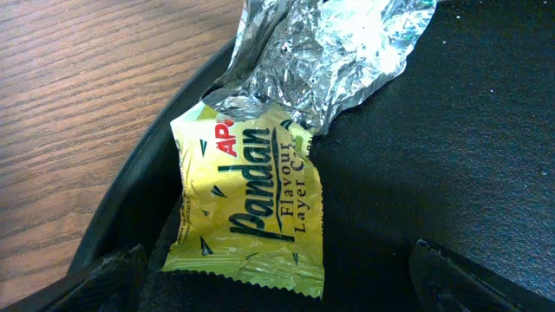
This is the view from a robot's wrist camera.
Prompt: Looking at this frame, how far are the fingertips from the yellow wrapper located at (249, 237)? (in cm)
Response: 1.5

